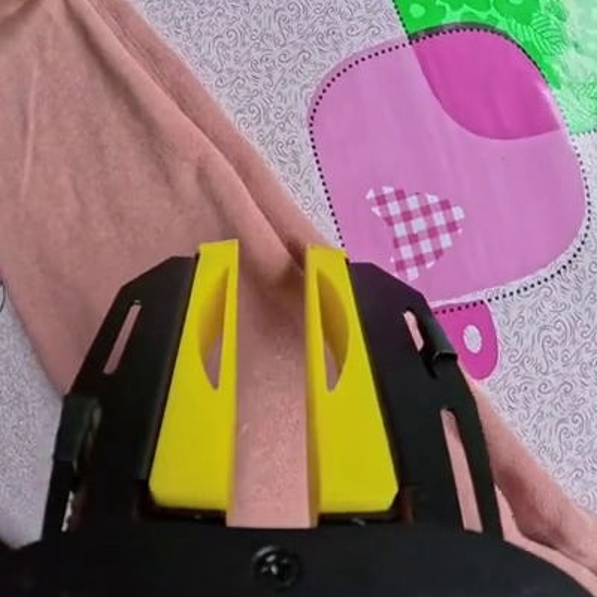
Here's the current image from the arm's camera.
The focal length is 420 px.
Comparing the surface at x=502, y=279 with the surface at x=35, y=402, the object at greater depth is the surface at x=35, y=402.
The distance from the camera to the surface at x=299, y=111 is 8.5 inches.
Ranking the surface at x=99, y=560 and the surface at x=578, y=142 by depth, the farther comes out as the surface at x=578, y=142.
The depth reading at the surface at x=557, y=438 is 8.0 inches.
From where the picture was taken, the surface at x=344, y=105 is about 8.3 inches away.
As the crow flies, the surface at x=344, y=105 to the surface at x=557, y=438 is 8.6 inches.
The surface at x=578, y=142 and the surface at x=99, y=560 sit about 9.9 inches from each other.
